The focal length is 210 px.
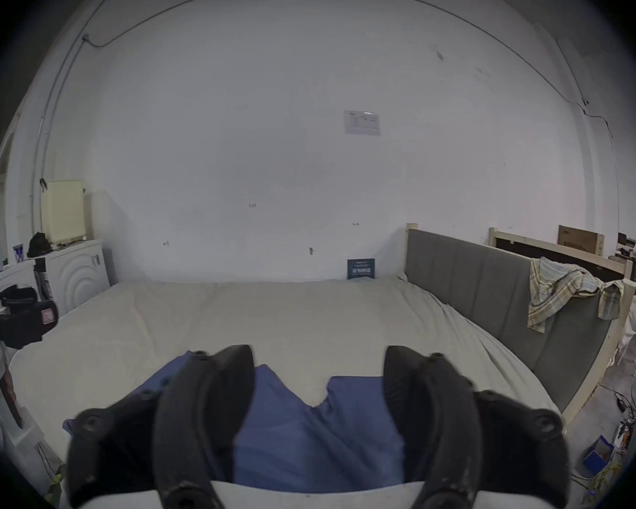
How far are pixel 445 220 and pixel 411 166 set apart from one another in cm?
44.7

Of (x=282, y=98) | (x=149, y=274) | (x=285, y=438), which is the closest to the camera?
(x=285, y=438)

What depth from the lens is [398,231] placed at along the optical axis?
1.274 metres

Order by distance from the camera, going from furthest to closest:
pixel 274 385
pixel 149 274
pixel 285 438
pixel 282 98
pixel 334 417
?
pixel 149 274 → pixel 282 98 → pixel 274 385 → pixel 334 417 → pixel 285 438

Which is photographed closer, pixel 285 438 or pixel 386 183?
pixel 285 438

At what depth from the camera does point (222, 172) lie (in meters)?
1.124

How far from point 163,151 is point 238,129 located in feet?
1.811

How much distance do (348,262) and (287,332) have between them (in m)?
0.702

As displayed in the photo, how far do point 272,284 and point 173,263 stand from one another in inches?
28.45

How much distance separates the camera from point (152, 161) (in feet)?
3.456

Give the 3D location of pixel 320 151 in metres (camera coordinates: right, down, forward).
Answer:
(0.016, -0.603, 1.145)

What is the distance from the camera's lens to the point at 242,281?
1.269 m

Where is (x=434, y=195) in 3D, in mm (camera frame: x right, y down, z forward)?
(779, -398, 1243)

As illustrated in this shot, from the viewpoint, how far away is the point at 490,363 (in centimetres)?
40.1

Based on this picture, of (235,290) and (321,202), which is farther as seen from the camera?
(321,202)

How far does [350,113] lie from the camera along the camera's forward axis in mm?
1102

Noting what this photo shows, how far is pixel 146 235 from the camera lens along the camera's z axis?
1.154m

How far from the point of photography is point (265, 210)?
1.193 metres

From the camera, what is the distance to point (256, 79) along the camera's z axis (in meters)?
1.000

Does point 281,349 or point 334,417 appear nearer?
point 334,417

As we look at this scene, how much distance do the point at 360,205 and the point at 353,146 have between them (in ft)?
1.211

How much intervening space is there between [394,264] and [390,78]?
4.245 feet

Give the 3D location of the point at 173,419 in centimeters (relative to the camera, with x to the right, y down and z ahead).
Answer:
(-4.6, 5.2, 4.3)
